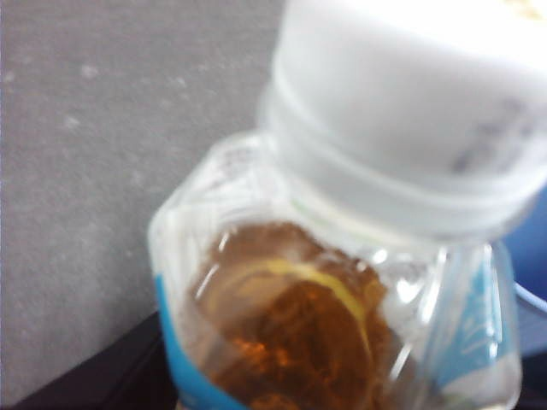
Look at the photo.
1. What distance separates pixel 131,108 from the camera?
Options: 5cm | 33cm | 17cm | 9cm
33cm
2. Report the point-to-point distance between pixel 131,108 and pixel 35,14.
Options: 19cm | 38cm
19cm
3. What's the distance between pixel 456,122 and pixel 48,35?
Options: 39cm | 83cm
39cm
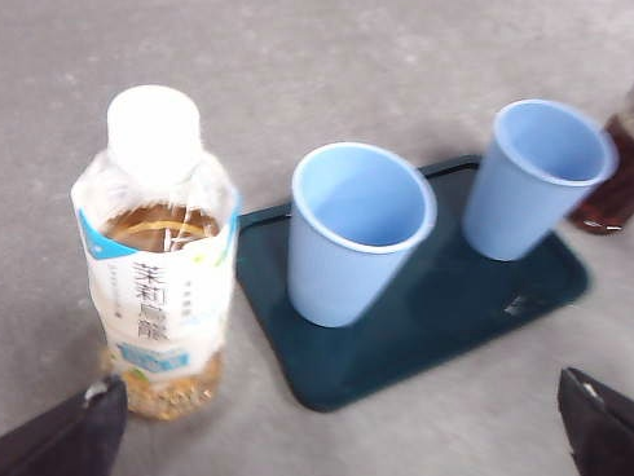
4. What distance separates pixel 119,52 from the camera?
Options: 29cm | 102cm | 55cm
55cm
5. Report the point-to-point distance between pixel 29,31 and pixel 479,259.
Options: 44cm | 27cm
44cm
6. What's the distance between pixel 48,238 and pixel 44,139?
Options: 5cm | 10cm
10cm
